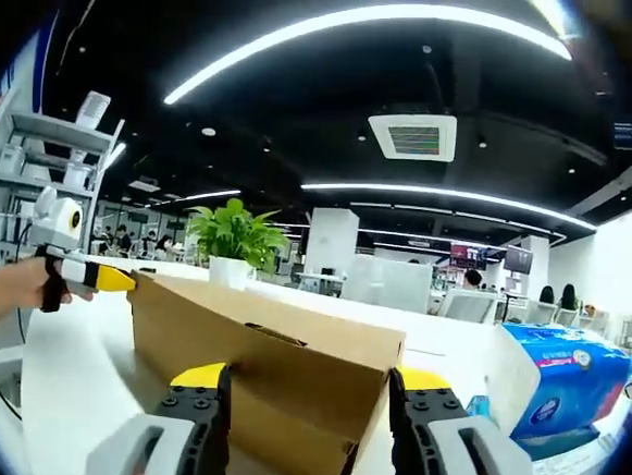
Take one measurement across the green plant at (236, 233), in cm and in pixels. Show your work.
Physical span ≈ 17.6 cm
Edges: (231, 257), (243, 208)
Apparent span = √((243 − 231)² + (257 − 208)²) = 50 px
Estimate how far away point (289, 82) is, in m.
1.82
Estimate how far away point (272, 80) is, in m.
1.80
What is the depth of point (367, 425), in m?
0.09
